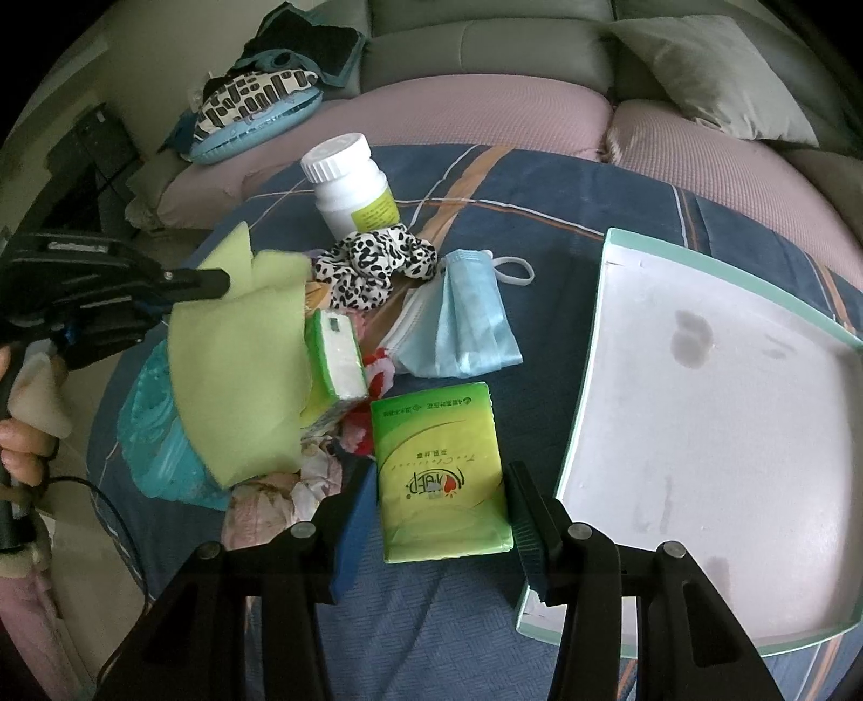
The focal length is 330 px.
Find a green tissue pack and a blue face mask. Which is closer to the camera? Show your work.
Green tissue pack: pixel (440, 468), depth ≈ 11.3 cm
Blue face mask: pixel (464, 329), depth ≈ 16.3 cm
Comparison: 11.3 < 16.3
Closer to the camera: green tissue pack
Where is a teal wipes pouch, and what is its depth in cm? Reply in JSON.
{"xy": [156, 431], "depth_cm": 11.4}
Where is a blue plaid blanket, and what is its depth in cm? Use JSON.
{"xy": [566, 216], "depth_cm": 22.8}
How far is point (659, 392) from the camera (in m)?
0.154
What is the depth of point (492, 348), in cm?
15.6
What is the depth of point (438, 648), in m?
0.119
